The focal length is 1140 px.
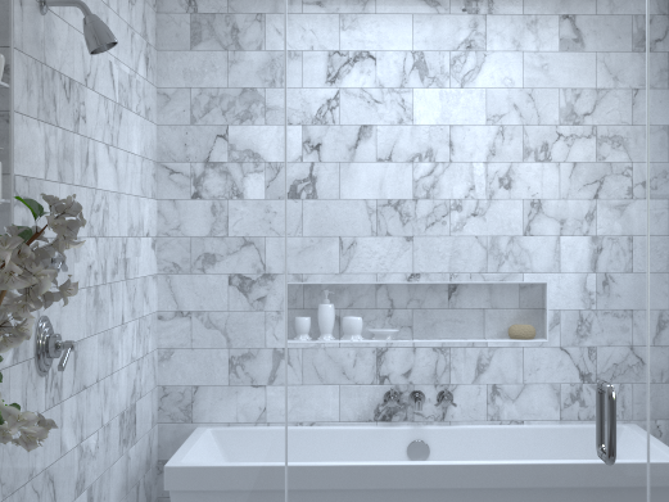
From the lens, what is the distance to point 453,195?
23.0 feet

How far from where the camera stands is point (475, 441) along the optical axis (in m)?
6.33

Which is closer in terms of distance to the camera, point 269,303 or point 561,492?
point 561,492

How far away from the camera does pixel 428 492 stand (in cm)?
556

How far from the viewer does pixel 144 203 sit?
7020 millimetres

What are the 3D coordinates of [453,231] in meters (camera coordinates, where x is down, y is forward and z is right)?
(-0.12, 6.89, 0.73)

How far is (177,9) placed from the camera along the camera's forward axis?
782cm

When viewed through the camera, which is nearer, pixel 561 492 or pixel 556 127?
pixel 561 492

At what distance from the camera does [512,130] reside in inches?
284

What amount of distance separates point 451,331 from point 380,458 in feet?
2.93

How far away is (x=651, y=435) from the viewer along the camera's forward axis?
6.21 meters

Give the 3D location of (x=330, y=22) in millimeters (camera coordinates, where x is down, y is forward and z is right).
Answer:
(-1534, 7636, -24)

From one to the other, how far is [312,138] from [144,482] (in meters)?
2.37

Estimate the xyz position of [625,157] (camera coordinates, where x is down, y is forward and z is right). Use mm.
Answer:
(-597, 7153, 1855)

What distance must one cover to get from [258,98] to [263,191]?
0.70m

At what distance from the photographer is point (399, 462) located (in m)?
5.62

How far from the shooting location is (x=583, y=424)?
644 centimetres

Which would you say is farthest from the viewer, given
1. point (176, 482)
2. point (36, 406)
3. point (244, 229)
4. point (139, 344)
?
point (244, 229)

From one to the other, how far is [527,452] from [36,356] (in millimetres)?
2695

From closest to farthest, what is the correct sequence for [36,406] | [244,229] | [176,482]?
[36,406], [176,482], [244,229]

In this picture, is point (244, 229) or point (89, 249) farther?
point (244, 229)

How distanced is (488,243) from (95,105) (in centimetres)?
245

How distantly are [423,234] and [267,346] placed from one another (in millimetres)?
1152
